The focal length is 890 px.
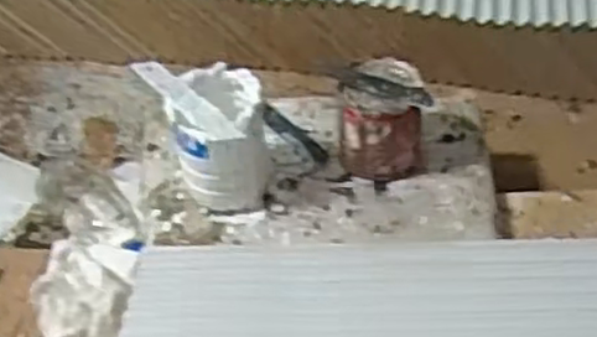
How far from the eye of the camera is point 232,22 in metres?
0.942

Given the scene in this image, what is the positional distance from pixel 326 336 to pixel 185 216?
0.181m

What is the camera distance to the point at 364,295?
0.591 m

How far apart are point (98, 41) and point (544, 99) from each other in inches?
19.02

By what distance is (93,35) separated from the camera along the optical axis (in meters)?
0.989

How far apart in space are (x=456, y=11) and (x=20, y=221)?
460 millimetres

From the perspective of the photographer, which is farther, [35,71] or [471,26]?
[35,71]

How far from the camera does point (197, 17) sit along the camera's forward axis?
0.950m

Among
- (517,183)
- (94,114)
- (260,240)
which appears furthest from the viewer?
(94,114)

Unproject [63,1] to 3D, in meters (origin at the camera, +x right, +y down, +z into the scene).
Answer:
(-0.242, -0.172, 0.965)

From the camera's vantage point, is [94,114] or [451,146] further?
[94,114]

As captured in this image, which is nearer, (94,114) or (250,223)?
(250,223)

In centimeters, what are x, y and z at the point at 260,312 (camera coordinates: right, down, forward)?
(-2.4, 9.4, 58.1)

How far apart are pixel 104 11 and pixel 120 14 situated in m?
0.017

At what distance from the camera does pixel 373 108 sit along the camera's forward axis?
2.179 ft

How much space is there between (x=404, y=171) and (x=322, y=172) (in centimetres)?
6.6

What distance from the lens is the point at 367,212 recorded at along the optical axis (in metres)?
0.687

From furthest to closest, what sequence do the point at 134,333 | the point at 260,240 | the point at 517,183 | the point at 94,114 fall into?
the point at 94,114 > the point at 517,183 > the point at 260,240 > the point at 134,333

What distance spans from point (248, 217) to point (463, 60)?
13.07 inches

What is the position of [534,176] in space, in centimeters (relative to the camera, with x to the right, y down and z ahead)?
(23.2, 0.8, 86.3)

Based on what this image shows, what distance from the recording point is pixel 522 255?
59.1 centimetres

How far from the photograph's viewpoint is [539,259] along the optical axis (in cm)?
58.7

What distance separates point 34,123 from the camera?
958 millimetres
